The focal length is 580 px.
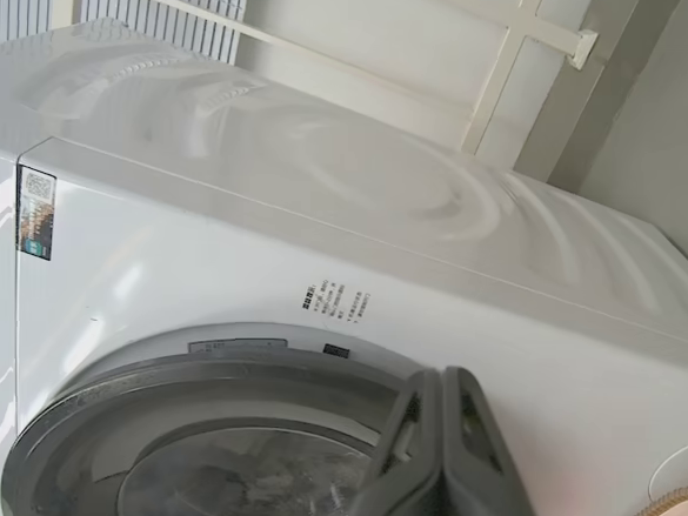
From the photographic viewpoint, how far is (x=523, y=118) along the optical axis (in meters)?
1.256

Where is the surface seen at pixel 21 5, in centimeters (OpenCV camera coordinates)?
(-65.9, -51.8, 127.6)

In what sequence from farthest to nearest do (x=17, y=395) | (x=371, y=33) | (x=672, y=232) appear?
(x=371, y=33) → (x=672, y=232) → (x=17, y=395)

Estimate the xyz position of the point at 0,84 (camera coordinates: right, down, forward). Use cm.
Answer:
(-28.5, -14.4, 51.7)

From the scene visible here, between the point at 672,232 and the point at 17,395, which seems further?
the point at 672,232

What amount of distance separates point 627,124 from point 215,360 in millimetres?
950

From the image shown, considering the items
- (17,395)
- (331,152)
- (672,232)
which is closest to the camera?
(17,395)

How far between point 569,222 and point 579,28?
2.471 feet

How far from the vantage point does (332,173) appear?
56.7 cm

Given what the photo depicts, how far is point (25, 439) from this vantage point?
0.475m

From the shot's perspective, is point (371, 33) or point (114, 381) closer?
point (114, 381)

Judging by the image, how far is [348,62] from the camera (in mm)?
1251

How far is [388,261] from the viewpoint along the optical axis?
447 mm

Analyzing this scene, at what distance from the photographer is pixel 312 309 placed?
44.8 centimetres

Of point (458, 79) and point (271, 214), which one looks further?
point (458, 79)

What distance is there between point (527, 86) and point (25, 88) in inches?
39.04

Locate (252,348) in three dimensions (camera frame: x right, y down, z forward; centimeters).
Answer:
(-6.9, 6.9, 44.0)

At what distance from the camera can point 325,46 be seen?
1243mm

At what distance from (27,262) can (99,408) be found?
121 millimetres

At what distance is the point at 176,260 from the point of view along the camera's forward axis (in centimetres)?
43.9

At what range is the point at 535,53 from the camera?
1193 mm

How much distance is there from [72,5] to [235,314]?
3.305 ft

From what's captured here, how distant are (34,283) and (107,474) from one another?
0.180m
